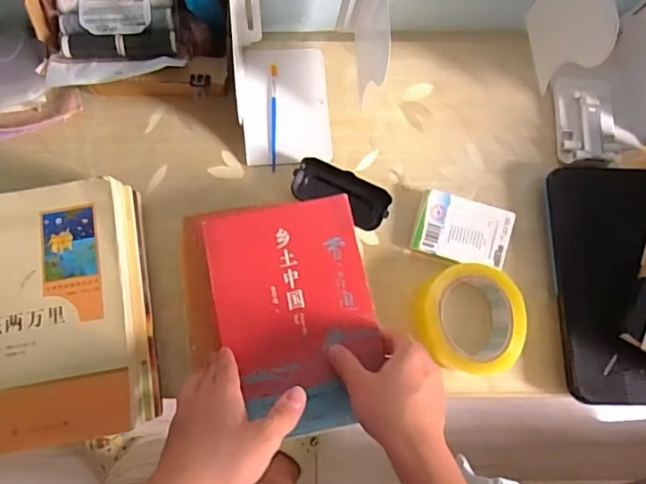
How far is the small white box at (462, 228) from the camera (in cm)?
58.0
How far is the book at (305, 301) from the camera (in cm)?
49.9
